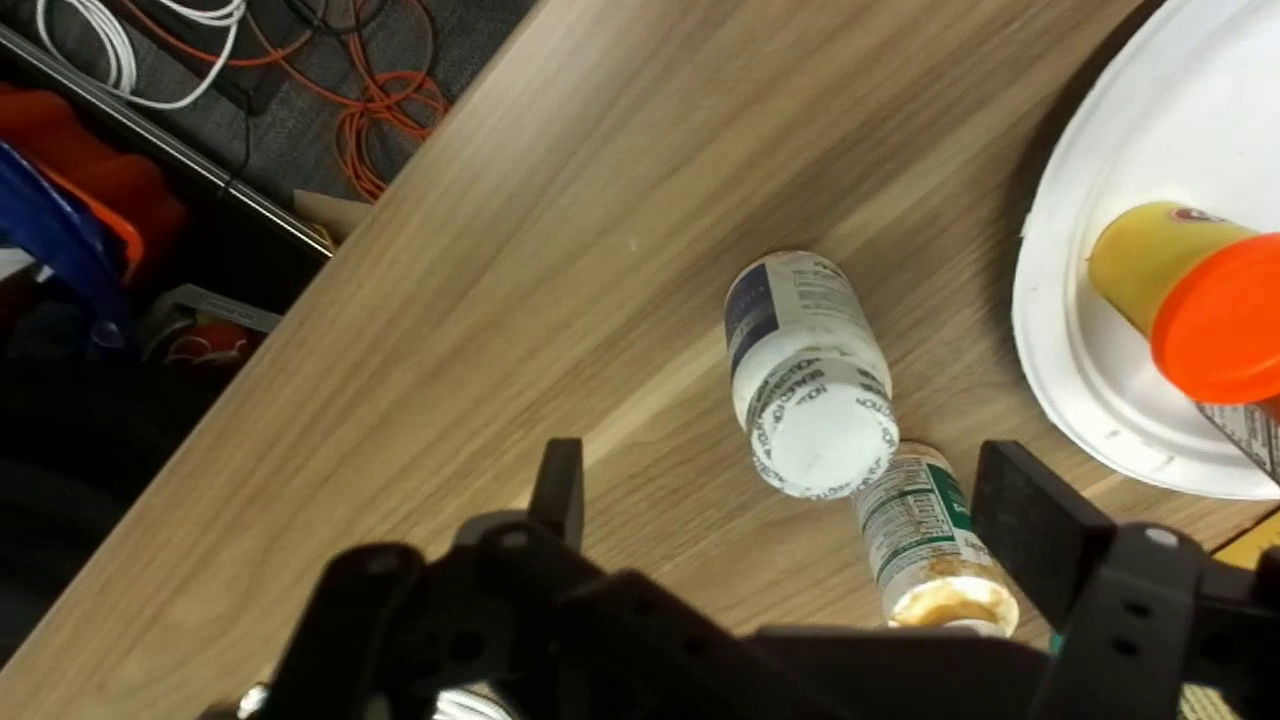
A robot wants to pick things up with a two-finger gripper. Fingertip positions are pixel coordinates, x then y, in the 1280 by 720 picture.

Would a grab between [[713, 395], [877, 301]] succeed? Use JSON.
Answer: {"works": true}

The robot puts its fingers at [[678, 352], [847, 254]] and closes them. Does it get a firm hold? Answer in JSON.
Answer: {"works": false, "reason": "slips"}

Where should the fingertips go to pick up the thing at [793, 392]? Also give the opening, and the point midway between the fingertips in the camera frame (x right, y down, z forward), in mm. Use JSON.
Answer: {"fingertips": [[698, 402], [922, 348]], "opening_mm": 67, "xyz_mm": [49, 4, 220]}

